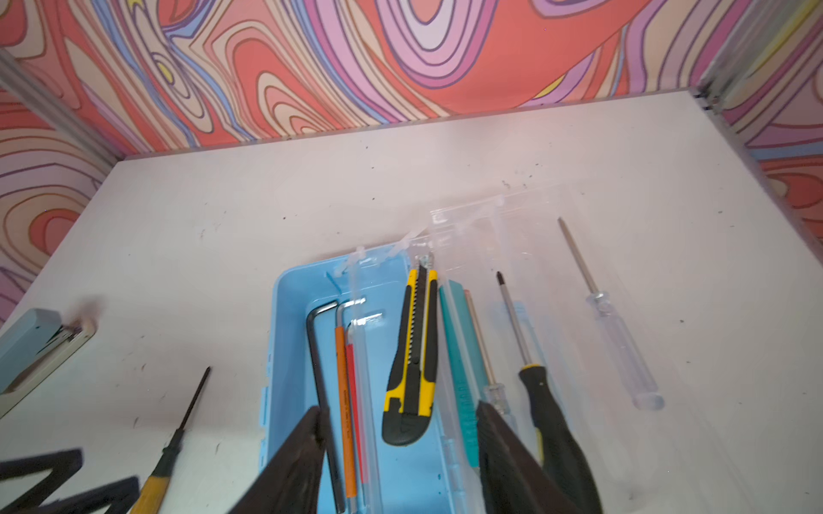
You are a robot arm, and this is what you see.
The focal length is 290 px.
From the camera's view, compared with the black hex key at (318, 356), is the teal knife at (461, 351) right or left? right
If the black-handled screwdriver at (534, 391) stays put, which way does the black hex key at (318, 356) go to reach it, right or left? right
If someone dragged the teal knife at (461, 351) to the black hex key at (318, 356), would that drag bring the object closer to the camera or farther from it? farther
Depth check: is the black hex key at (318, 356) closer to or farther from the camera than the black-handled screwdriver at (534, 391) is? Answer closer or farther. farther
